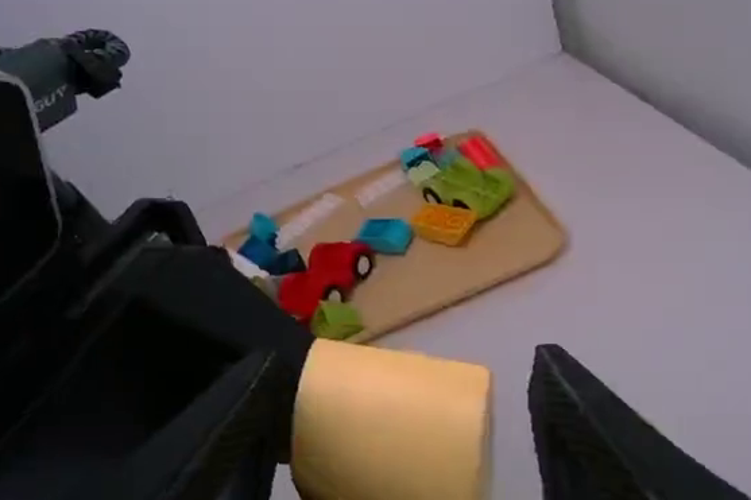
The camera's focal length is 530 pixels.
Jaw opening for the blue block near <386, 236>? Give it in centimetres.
3.6 cm.
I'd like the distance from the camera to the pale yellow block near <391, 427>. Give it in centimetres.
8.1 cm.
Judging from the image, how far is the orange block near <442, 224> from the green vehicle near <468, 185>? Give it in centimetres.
5.6 cm.
